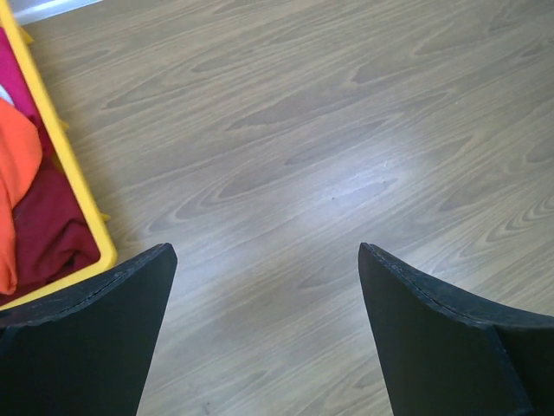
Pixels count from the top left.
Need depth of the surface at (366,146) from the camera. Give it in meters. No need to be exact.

0.46 meters

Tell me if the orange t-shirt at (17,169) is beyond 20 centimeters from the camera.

yes

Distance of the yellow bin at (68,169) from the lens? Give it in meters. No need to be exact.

0.35 meters

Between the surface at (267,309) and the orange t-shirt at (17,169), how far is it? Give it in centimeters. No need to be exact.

30 centimeters

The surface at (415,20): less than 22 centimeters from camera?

no

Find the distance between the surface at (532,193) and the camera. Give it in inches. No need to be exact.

19 inches

